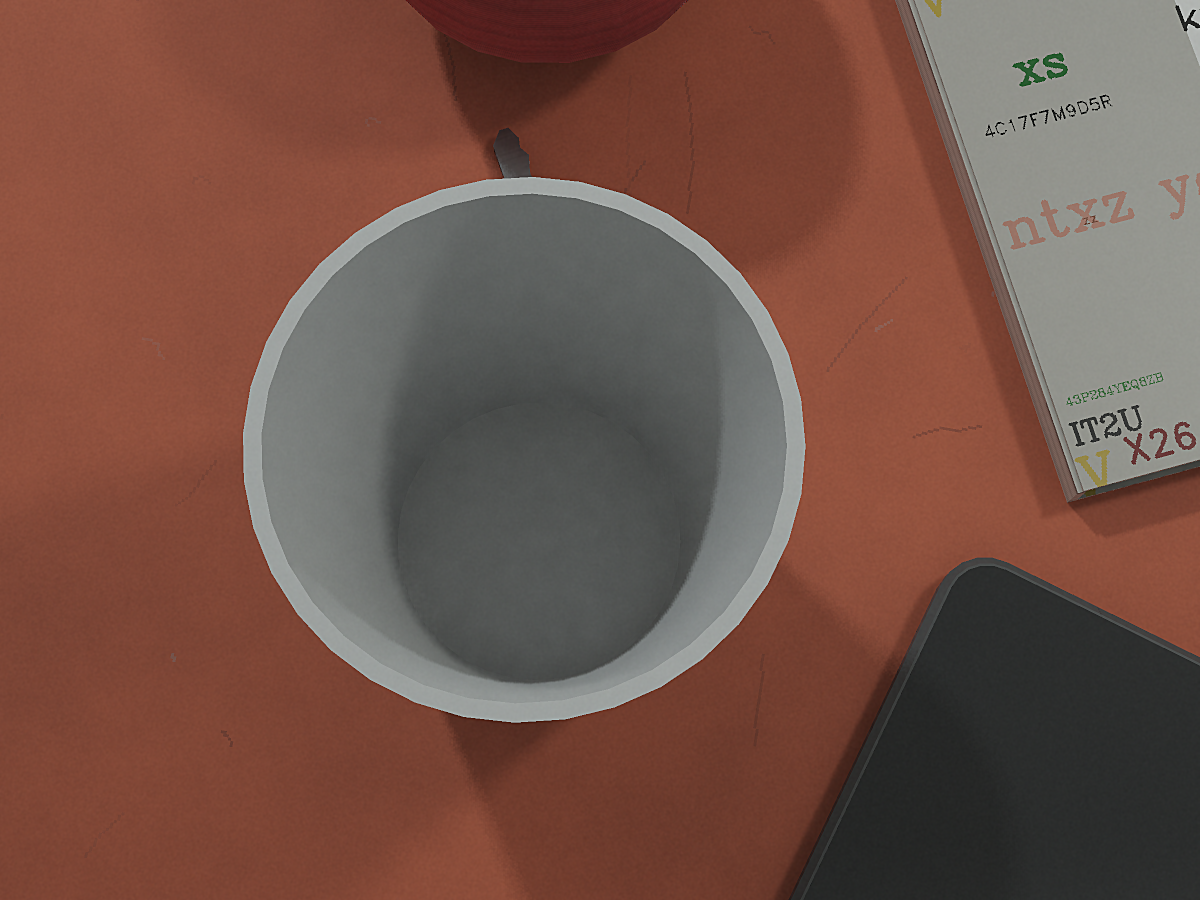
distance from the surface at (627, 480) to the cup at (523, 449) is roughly two centimetres
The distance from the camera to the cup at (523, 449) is thirty-nine centimetres.
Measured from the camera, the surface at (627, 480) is thirty-eight centimetres away.
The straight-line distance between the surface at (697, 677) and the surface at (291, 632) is eight centimetres.
